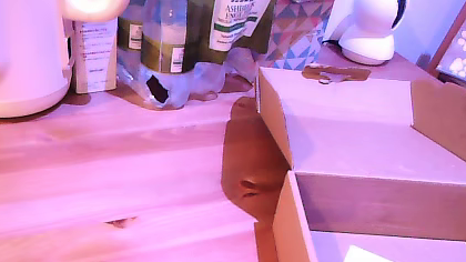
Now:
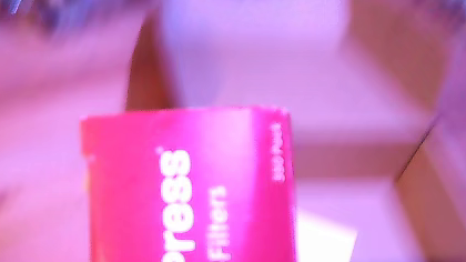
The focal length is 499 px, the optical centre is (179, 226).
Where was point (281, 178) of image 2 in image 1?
moved
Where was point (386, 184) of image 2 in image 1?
[464, 243]
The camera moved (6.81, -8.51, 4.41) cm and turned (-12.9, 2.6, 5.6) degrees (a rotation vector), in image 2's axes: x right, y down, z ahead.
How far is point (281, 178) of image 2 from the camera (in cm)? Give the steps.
In image 1: it moved, so can't triangulate
Depth by eye: about 8.9 cm
